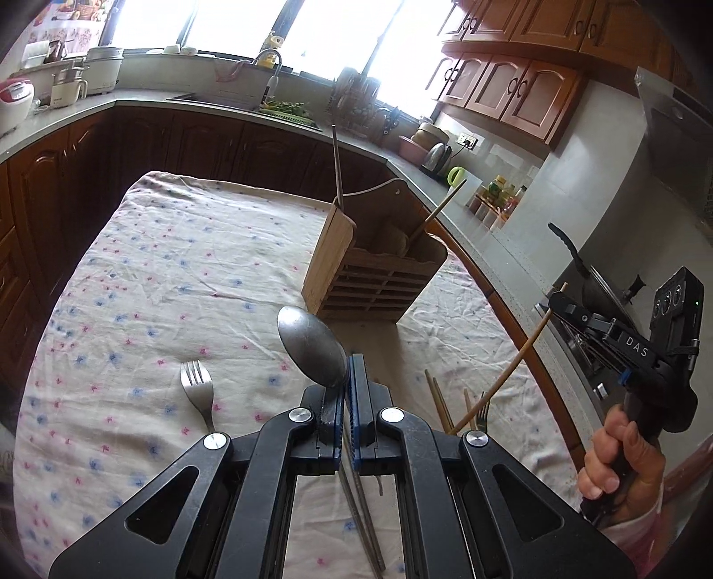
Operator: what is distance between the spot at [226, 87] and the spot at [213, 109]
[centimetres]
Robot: A string stretched from the spot at [226, 87] to the spot at [213, 109] would measure 55.0 cm.
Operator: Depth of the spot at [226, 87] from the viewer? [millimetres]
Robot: From the viewpoint of this photo, the spot at [226, 87] is 1210 mm away.
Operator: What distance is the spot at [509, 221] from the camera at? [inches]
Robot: In this image, the depth of the spot at [509, 221] is roughly 37.0 in.
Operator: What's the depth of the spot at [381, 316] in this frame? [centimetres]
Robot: Seen from the camera, the spot at [381, 316] lies at a depth of 38.3 cm.
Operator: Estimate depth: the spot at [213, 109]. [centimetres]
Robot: In this image, the depth of the spot at [213, 109] is roughly 91.1 cm.
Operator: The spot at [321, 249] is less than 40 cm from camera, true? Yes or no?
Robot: yes
